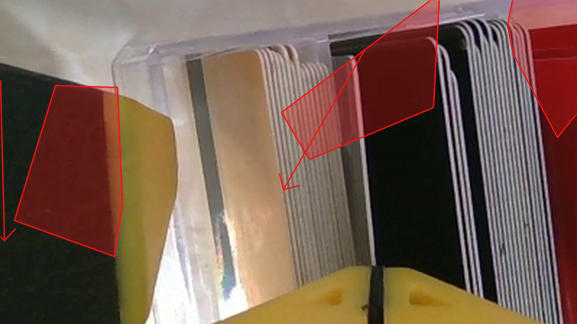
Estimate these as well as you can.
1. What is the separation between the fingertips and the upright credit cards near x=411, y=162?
About 2 cm.
